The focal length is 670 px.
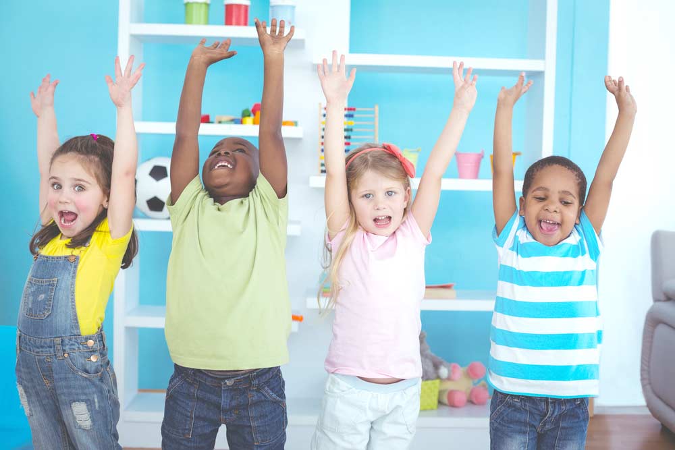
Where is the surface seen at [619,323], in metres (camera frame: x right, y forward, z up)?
(1.31, 3.09, -0.46)

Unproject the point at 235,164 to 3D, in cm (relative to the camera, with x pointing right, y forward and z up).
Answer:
(-26, 171, 16)

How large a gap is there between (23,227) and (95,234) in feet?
5.09

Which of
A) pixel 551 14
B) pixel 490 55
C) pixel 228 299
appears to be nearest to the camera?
pixel 228 299

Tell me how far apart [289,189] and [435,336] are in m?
1.01

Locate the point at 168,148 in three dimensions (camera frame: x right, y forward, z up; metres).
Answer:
(-0.76, 2.99, 0.34)

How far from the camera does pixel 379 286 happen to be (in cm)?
166

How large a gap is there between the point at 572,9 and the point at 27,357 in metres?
2.70

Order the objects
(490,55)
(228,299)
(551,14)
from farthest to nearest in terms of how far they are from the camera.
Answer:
(490,55), (551,14), (228,299)

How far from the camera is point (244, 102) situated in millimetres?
3008

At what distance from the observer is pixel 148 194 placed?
2514 mm

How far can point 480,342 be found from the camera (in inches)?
122

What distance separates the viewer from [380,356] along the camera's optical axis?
1643mm

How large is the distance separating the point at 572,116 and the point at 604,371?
47.1 inches

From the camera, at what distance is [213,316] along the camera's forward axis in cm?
159

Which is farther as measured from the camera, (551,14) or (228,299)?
(551,14)

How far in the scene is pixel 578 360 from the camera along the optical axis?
1.69 meters

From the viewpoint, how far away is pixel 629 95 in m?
1.78

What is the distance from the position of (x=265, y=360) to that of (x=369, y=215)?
1.47ft

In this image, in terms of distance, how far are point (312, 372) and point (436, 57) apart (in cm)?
135

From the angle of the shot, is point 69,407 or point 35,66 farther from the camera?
point 35,66

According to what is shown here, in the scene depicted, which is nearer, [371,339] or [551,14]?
[371,339]

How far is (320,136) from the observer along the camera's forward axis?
2623mm
